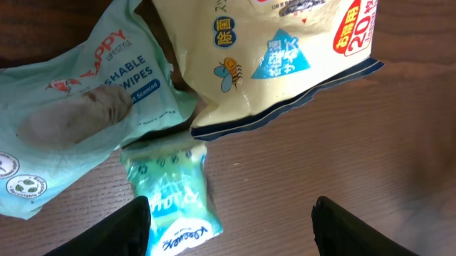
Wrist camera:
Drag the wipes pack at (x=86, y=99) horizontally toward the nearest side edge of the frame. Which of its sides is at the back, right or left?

Right.

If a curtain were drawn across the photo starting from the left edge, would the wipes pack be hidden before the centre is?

Yes.

